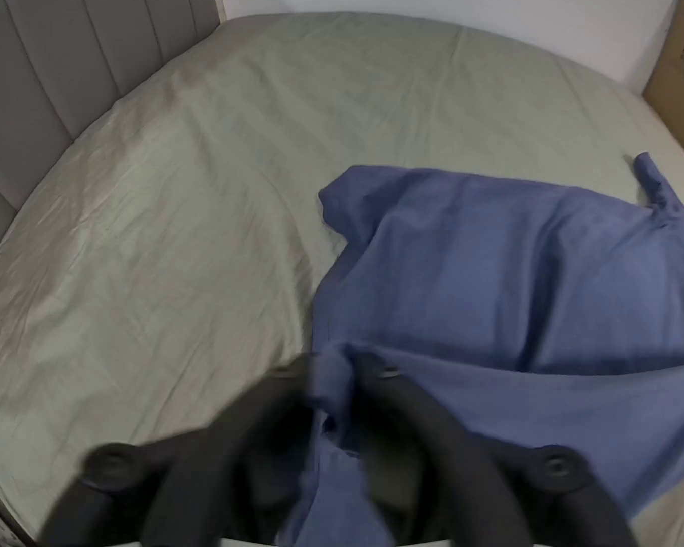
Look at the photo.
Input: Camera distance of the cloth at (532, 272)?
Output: 177 mm
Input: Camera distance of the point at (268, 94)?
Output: 322 mm
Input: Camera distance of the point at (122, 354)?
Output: 173 mm
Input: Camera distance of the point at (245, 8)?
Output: 584 mm
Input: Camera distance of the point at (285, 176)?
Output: 249 mm
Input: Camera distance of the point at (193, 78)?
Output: 370 mm
